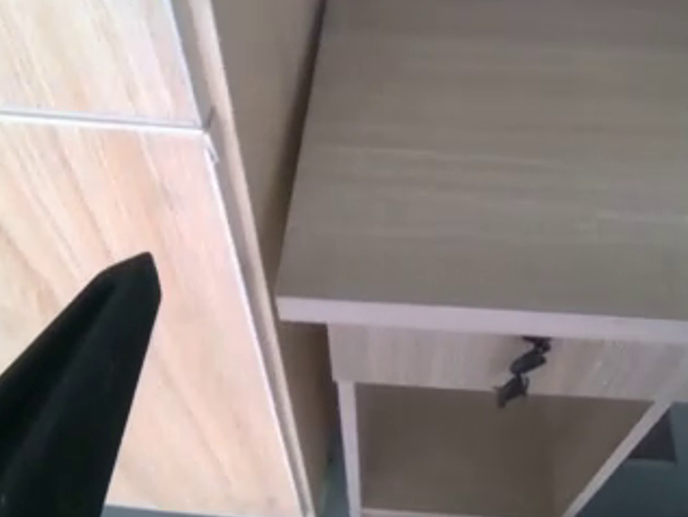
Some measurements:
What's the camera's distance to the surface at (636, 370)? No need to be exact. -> 52 centimeters
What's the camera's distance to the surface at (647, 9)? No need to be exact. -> 63 centimeters
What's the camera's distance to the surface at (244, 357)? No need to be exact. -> 58 centimeters
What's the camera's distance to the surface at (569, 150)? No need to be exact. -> 52 centimeters
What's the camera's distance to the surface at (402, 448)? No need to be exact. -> 99 centimeters
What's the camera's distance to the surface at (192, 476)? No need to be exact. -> 85 centimeters
